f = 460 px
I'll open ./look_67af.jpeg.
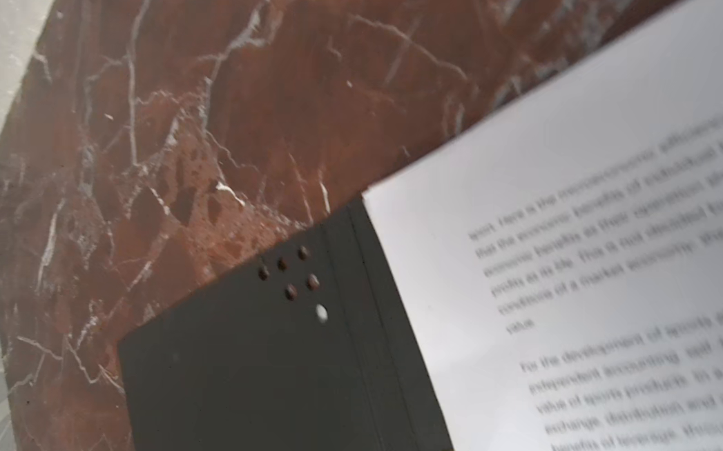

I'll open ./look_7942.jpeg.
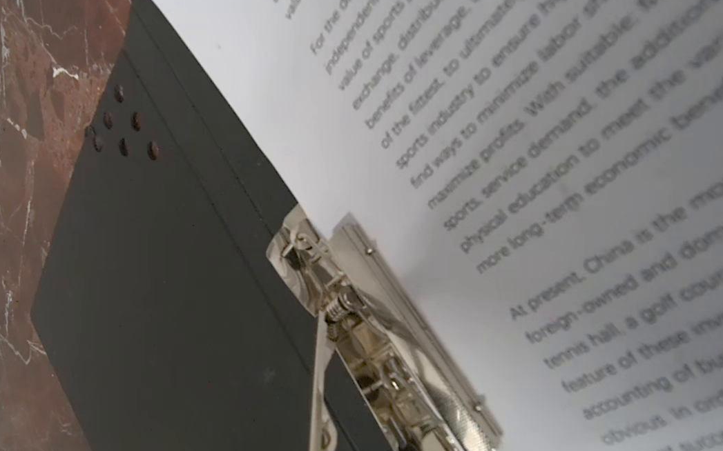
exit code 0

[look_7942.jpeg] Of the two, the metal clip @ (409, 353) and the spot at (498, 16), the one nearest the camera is the spot at (498, 16).
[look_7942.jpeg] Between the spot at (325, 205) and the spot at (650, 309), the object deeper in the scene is the spot at (325, 205).
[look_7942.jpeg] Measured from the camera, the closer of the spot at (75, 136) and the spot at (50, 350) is the spot at (75, 136).
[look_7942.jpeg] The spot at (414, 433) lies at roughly 13.0 cm from the camera.
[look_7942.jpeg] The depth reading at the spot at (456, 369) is 12.4 cm.
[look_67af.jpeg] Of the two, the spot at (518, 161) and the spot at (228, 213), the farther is the spot at (228, 213).
